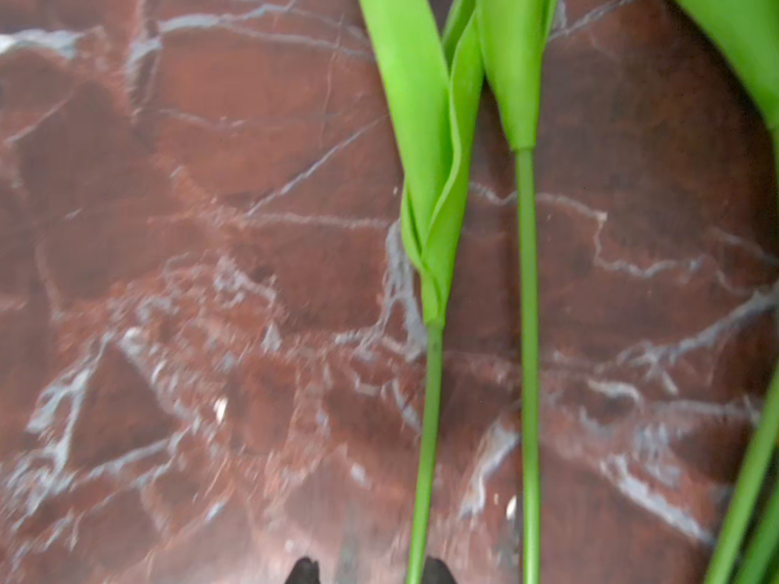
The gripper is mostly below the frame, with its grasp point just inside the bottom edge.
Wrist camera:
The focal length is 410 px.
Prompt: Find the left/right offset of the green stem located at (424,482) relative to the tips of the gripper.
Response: right: 2 cm

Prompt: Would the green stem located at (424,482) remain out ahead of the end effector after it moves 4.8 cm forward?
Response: no

